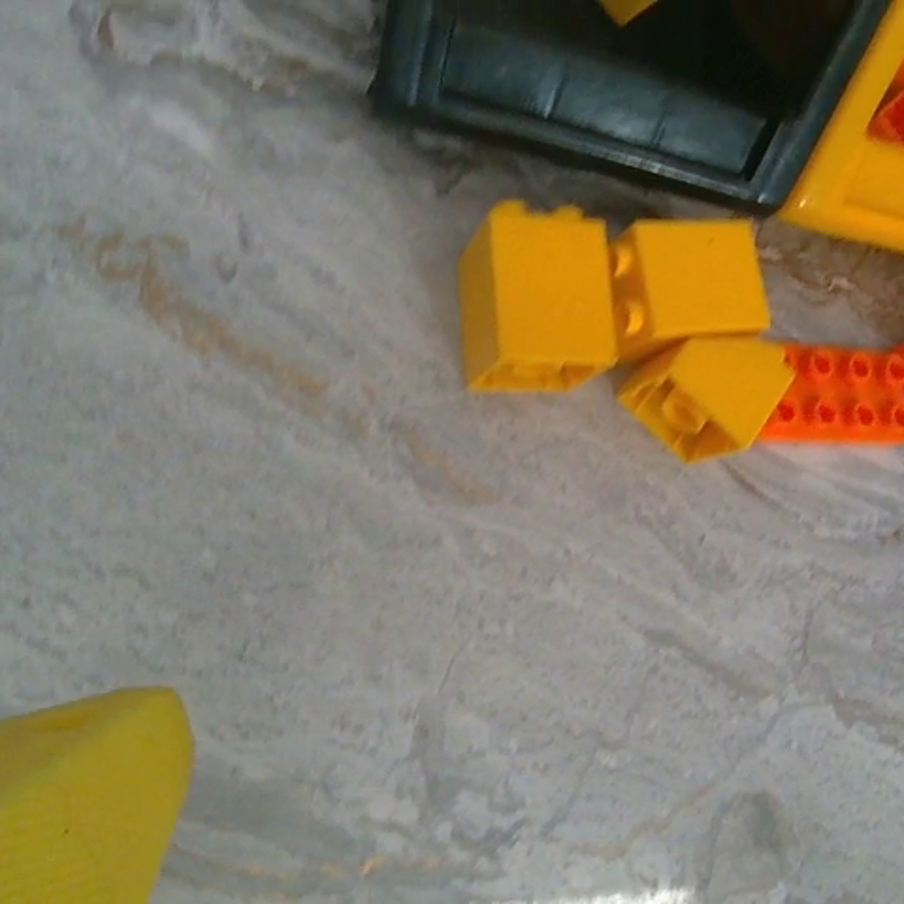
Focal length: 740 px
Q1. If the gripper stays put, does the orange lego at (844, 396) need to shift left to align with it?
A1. Yep

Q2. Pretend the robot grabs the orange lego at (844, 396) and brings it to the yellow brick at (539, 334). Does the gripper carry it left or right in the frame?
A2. Left

